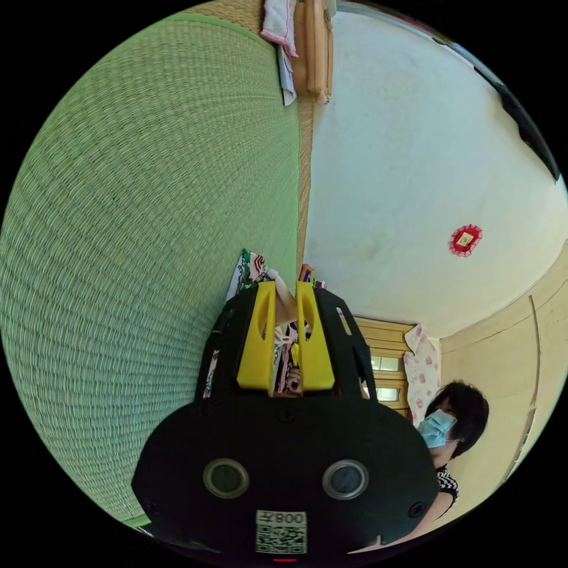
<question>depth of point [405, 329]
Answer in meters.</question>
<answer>3.569 meters</answer>
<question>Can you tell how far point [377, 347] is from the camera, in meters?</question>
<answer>3.474 meters</answer>
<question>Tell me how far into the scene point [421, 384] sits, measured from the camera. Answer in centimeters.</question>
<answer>282.5 centimeters</answer>
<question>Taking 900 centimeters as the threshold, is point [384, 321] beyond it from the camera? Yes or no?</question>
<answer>no</answer>
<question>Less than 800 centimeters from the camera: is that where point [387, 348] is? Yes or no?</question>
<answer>yes</answer>
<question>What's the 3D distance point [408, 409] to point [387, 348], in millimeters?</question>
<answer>1693 millimeters</answer>
